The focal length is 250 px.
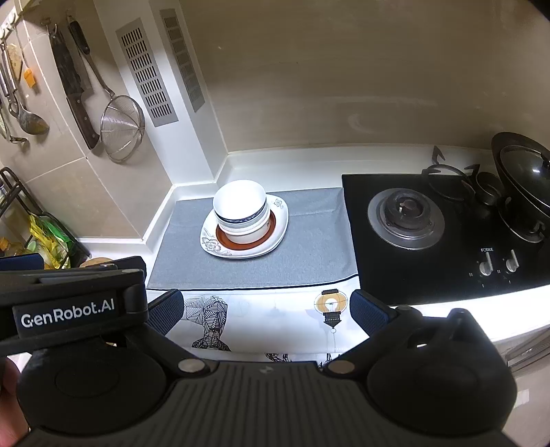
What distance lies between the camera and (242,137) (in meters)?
0.779

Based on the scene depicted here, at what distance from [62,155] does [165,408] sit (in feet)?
2.056

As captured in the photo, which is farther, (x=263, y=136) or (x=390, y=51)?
(x=263, y=136)

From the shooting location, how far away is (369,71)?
552 mm

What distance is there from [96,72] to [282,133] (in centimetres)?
56.0

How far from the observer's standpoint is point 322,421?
0.039 m

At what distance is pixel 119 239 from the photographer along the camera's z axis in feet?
2.127

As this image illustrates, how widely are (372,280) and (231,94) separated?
62.3cm

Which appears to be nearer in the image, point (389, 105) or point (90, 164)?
point (90, 164)

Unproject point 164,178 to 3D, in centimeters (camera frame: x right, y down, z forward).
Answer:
(-31.4, -16.2, 72.5)

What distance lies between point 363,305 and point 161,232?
26.84 inches

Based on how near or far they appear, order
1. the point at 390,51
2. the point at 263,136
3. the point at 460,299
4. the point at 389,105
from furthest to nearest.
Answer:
the point at 263,136, the point at 389,105, the point at 390,51, the point at 460,299

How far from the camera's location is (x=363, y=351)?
0.208ft

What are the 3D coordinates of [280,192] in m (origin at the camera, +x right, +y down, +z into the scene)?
(0.037, -0.111, 0.720)

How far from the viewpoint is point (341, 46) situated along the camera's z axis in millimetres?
514

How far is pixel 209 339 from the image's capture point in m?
0.462

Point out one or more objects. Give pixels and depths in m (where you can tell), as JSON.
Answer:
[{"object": "black gas hob", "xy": [406, 213], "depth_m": 0.546}, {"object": "grey mat", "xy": [179, 248], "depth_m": 0.648}, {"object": "lidded wok", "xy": [526, 169]}, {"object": "larger white floral plate", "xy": [210, 245], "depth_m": 0.601}]

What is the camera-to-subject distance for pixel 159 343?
66mm
